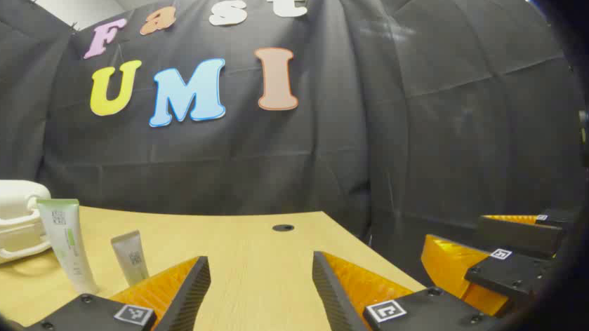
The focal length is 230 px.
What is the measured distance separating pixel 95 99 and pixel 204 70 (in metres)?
0.53

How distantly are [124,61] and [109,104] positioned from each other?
23.9 centimetres

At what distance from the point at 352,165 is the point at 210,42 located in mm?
771

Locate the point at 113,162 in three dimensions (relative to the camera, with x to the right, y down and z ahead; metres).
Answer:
(-0.685, -0.004, 0.654)

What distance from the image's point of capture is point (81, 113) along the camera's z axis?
62.5cm

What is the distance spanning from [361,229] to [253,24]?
40.25 inches

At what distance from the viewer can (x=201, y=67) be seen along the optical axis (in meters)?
0.72

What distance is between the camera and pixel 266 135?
74.4 centimetres

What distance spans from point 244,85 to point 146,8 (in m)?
0.81

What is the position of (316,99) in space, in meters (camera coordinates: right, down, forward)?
(0.083, -0.264, 0.770)

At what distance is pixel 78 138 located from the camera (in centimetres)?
62.2

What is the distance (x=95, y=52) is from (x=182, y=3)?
530mm

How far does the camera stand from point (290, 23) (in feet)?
2.54

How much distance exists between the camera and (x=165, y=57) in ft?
2.29

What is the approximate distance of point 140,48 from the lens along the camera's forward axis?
678 millimetres

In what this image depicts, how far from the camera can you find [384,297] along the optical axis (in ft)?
0.24

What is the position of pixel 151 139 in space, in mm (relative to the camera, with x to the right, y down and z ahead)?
(-511, -104, 683)

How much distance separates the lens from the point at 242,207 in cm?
72.9
